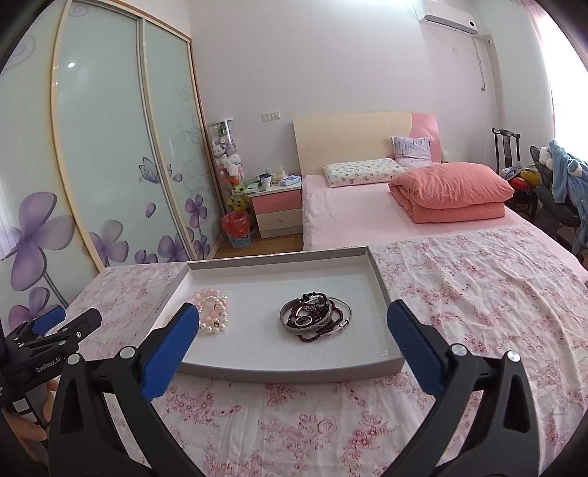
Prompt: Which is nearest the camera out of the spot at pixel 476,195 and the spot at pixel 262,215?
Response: the spot at pixel 476,195

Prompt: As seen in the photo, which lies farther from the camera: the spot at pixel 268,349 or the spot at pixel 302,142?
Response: the spot at pixel 302,142

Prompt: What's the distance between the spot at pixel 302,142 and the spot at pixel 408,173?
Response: 1.139 meters

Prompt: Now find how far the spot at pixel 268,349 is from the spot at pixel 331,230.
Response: 0.960 meters

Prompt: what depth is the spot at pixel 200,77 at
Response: 1.762 meters

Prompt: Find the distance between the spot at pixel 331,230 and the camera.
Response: 1.165 meters

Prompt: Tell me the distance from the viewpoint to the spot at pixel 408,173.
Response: 1.187 meters

